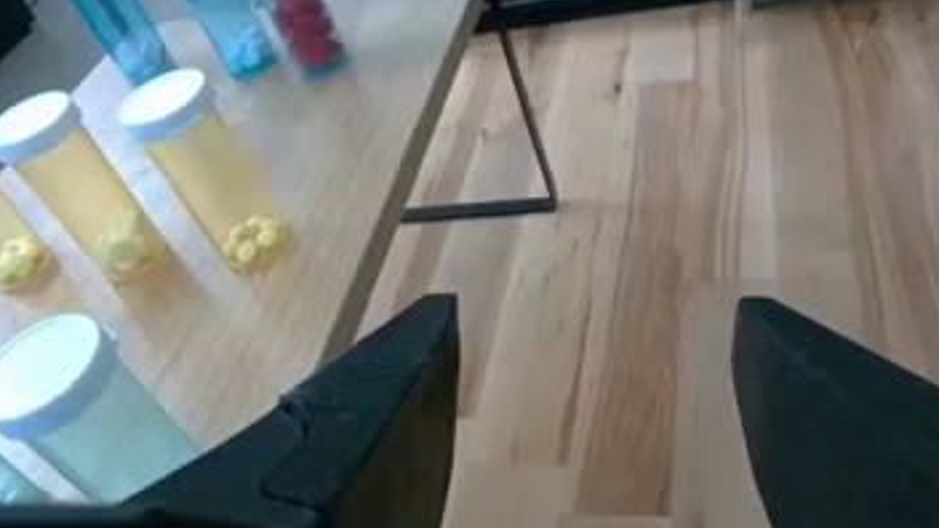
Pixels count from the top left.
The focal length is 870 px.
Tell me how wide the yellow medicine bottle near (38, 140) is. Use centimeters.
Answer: 2.3 centimeters.
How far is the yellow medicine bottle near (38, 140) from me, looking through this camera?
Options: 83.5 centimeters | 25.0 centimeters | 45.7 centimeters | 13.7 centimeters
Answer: 25.0 centimeters
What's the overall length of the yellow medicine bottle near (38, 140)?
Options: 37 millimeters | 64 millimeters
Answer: 64 millimeters
